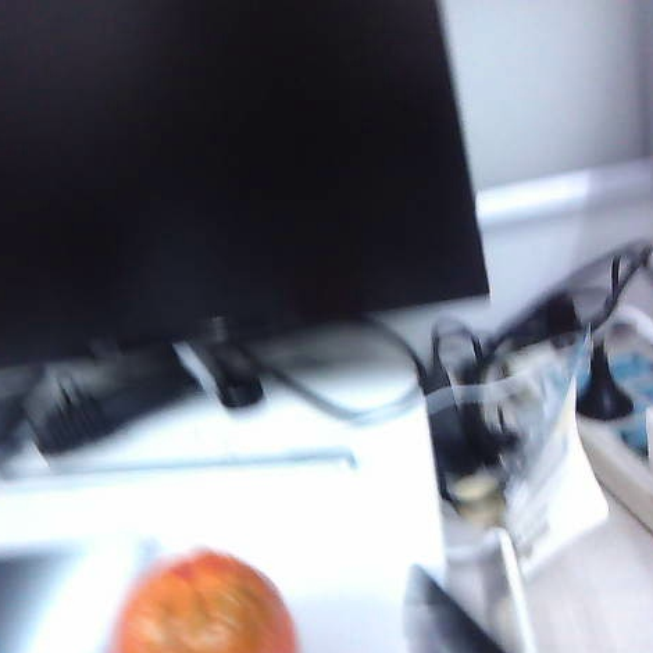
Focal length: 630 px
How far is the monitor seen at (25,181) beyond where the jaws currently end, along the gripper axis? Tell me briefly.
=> Still 36.9 centimeters.
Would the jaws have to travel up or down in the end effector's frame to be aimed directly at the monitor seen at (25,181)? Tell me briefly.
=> Shift down.
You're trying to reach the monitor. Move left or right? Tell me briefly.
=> Confirmed: left.
